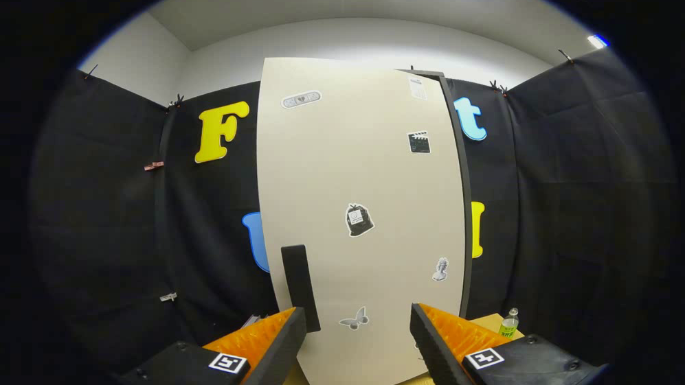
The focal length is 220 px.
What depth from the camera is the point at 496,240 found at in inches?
32.83

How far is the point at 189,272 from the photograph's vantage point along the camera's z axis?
30.91 inches

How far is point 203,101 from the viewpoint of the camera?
0.848m

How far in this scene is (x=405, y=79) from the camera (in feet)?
1.100

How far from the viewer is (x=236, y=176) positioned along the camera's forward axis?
841mm

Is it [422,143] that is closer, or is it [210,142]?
[422,143]

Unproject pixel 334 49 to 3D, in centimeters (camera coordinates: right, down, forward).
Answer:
(-5.4, -83.4, 91.1)

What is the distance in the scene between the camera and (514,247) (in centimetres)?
82.8

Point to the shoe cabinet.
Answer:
(361,184)

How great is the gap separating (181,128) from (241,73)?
0.421 meters

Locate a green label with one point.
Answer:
(508, 326)

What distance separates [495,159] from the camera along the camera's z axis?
0.859m

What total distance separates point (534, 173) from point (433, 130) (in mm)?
856

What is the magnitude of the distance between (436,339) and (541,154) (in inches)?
43.84

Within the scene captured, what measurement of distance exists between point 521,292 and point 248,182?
1.396 meters

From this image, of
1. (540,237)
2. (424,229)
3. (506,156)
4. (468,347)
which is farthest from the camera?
(506,156)

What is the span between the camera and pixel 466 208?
347mm

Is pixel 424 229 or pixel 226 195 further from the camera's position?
pixel 226 195

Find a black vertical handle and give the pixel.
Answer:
(299,287)

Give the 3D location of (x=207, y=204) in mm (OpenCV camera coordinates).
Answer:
(-572, 45, 834)
